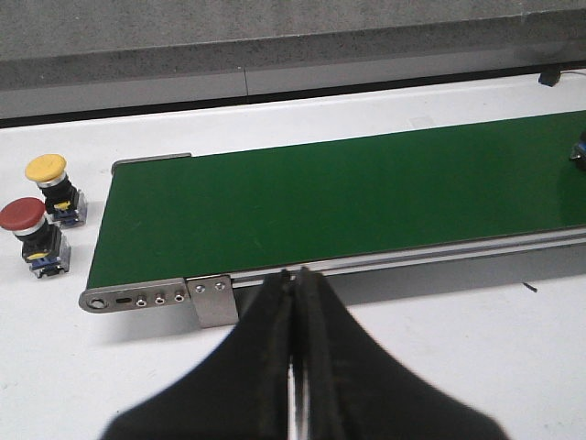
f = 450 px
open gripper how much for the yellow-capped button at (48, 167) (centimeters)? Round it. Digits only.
4
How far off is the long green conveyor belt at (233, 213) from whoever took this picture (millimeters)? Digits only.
394
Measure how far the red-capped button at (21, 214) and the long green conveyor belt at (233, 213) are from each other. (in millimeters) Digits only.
183
